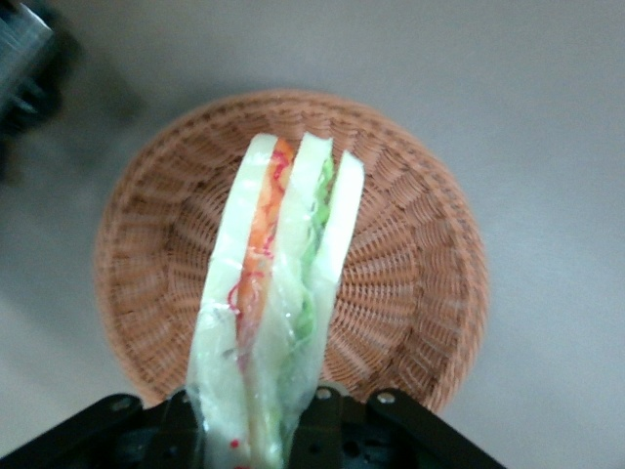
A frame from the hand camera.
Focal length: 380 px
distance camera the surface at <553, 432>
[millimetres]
337 millimetres
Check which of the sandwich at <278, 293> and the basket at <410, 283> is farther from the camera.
the basket
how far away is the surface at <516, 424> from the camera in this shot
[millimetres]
339 millimetres
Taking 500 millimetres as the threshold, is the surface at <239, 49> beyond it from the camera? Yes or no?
no
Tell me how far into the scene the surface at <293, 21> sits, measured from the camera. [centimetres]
29.0 centimetres
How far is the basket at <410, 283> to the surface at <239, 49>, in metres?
0.232 metres
